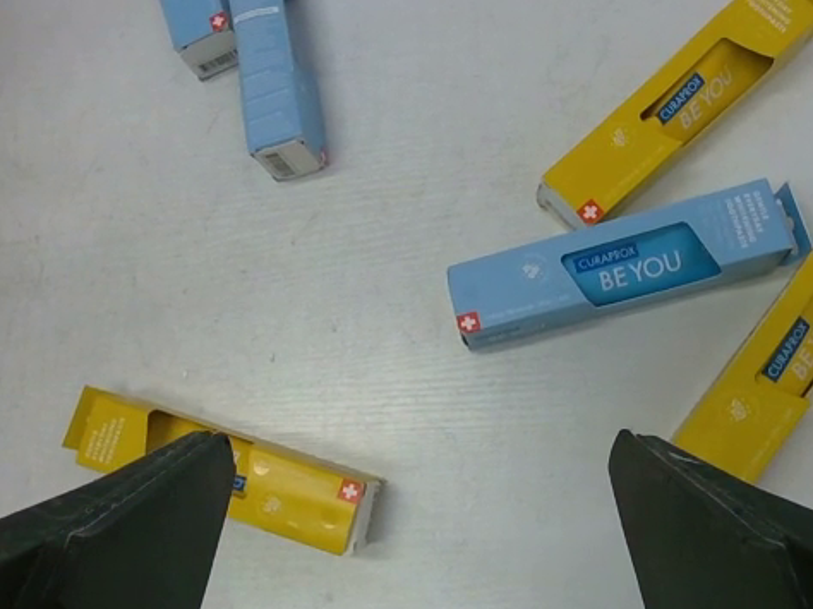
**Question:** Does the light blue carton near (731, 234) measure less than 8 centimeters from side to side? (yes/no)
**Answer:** yes

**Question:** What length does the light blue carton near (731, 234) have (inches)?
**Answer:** It comes to about 6.7 inches.

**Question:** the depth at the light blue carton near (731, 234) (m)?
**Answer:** Depth: 0.311 meters.

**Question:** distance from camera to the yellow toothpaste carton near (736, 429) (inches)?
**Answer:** It's about 11.5 inches away.

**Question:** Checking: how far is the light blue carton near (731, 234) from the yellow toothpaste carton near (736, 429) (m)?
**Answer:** Looks like 0.091 meters.

